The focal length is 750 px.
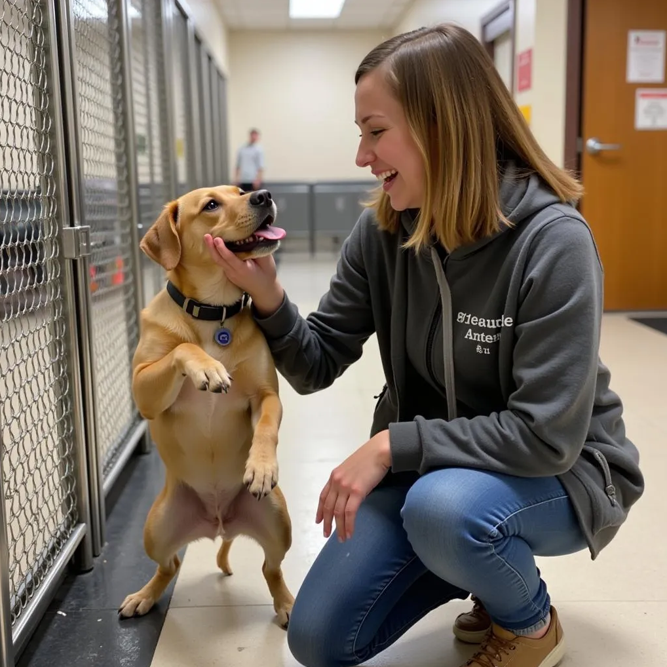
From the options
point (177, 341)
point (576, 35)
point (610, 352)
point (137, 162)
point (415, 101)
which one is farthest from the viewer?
point (576, 35)

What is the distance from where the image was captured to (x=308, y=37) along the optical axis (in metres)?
12.5

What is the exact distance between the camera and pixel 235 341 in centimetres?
159

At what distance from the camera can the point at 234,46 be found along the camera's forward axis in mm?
12408

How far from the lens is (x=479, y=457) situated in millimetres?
1283

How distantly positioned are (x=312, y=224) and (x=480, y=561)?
9542 millimetres

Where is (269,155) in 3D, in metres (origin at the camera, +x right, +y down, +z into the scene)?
(-1.08, -3.01, 12.76)

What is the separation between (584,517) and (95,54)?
2.10m

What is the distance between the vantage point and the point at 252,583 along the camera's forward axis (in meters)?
1.82

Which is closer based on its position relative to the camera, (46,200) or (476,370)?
(476,370)

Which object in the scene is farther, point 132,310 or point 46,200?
point 132,310

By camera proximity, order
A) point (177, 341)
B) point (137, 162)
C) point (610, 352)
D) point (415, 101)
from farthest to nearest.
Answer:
point (610, 352), point (137, 162), point (177, 341), point (415, 101)

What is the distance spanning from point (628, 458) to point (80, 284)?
1310mm

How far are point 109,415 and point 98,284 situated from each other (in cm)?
88

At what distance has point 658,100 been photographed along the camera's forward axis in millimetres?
5174

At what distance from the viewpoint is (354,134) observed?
41.8 ft

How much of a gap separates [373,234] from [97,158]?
4.59 feet

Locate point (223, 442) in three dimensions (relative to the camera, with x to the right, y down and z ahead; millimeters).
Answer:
(-236, 233, 1613)

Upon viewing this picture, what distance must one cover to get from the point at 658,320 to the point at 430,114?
4216 millimetres

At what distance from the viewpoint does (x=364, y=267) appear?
64.4 inches

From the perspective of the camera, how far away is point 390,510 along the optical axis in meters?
1.45

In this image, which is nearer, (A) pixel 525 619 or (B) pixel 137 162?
(A) pixel 525 619

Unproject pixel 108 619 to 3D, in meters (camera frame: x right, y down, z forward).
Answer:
(-0.49, 0.63, 1.66)
